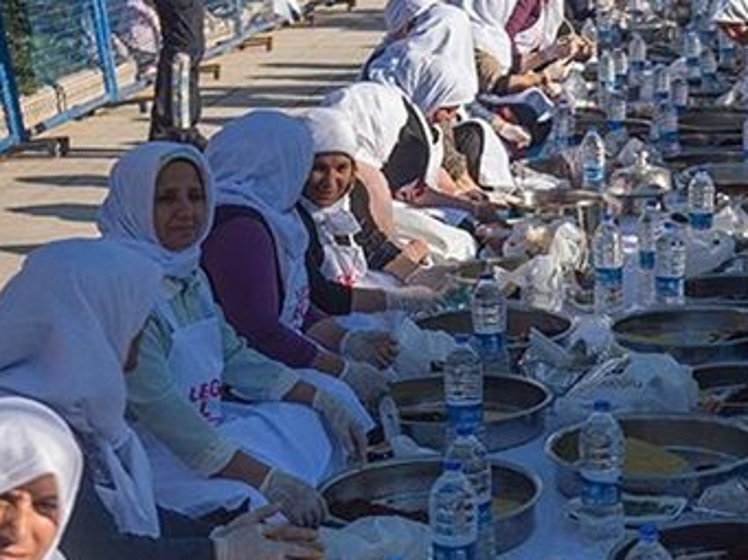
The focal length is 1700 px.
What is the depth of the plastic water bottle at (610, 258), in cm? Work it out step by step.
Endpoints: (607, 214), (606, 314)
Real span ≈ 36.6 cm
Apparent span = sqrt((607 - 606)^2 + (314 - 214)^2) = 100 px
Distance = focal length * real span / apparent span = 1700 * 36.6 / 100 = 622.2 cm
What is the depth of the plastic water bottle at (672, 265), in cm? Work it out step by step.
Endpoints: (673, 226), (669, 305)
Real span ≈ 28.5 cm
Apparent span = sqrt((673 - 669)^2 + (305 - 226)^2) = 79 px
Distance = focal length * real span / apparent span = 1700 * 28.5 / 79 = 613.3 cm
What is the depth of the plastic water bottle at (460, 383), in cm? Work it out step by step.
Endpoints: (462, 342), (464, 435)
Real span ≈ 26.3 cm
Apparent span = sqrt((464 - 462)^2 + (435 - 342)^2) = 93 px
Distance = focal length * real span / apparent span = 1700 * 26.3 / 93 = 480.8 cm
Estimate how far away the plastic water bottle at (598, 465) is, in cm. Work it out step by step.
Endpoints: (599, 404), (599, 542)
Real span ≈ 35.8 cm
Apparent span = 542 - 404 = 138 px
Distance = focal length * real span / apparent span = 1700 * 35.8 / 138 = 441.0 cm
